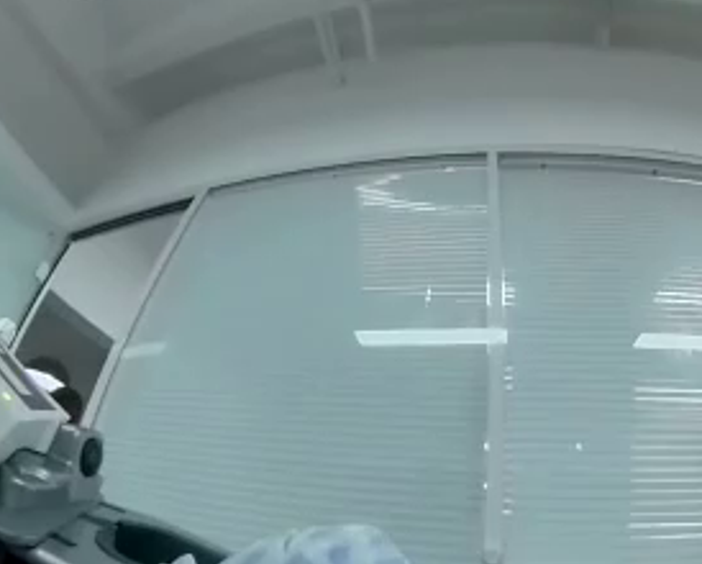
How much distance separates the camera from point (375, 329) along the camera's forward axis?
0.83 metres

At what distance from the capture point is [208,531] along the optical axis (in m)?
0.65

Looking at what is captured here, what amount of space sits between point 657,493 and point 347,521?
1.796 feet

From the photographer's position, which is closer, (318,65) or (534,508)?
(534,508)

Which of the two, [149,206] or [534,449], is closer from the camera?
[534,449]

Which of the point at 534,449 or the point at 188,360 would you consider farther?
the point at 188,360

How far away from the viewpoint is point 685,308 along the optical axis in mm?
643

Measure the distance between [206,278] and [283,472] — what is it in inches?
24.83

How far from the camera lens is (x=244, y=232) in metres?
1.19

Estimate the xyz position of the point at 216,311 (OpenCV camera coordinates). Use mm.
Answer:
(-350, 67, 1013)

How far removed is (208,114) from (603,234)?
181.8 centimetres

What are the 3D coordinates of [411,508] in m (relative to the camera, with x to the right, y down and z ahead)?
(0.093, 0.379, 0.569)

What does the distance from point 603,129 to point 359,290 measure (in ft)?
3.14

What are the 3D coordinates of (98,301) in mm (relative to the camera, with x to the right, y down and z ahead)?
(-971, 31, 1427)

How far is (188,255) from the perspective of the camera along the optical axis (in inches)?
47.69

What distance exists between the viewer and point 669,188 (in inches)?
35.05

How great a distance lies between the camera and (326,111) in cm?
155.1

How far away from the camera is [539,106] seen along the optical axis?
125.6cm

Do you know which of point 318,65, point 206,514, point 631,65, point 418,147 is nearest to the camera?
point 206,514

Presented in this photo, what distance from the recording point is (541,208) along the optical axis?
3.095ft

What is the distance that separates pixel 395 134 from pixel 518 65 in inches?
27.80

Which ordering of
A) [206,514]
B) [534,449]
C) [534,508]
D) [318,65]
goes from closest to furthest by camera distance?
[534,508] → [534,449] → [206,514] → [318,65]

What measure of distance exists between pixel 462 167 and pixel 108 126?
1.91m
